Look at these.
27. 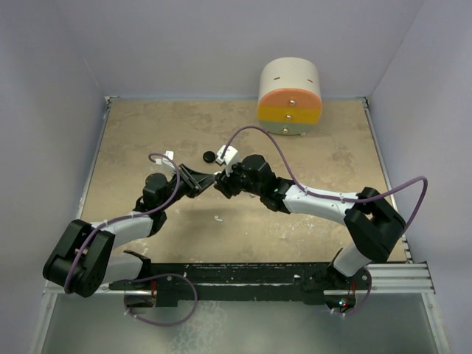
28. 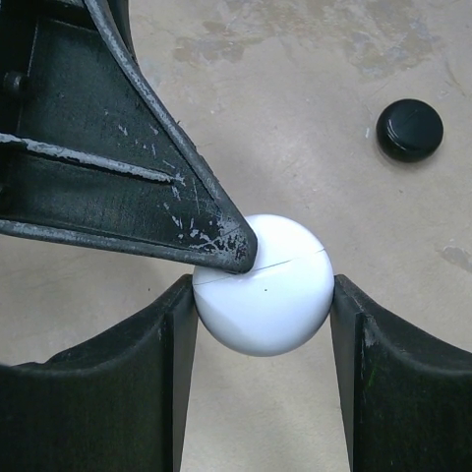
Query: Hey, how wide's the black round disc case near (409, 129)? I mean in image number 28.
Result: Roughly 0.048 m
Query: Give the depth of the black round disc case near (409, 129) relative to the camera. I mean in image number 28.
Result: Roughly 0.281 m
